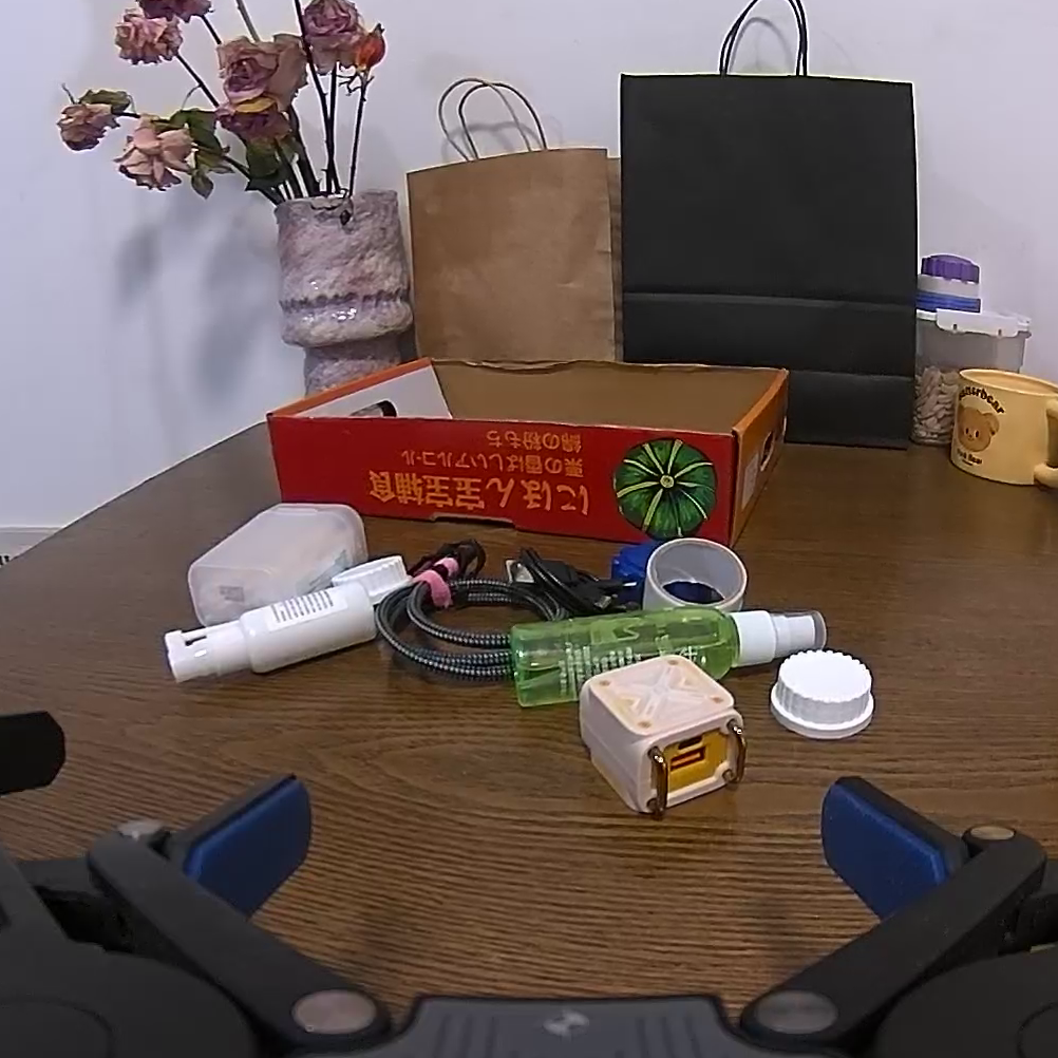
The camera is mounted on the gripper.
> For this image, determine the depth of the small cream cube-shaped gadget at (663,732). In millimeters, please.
Approximately 240 millimeters.
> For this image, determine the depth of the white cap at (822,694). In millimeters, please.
Approximately 283 millimeters.
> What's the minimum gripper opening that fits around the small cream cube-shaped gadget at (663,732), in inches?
Approximately 2.0 inches.
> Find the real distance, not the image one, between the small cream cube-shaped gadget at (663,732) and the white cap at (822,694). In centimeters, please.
Approximately 7.8 centimeters.
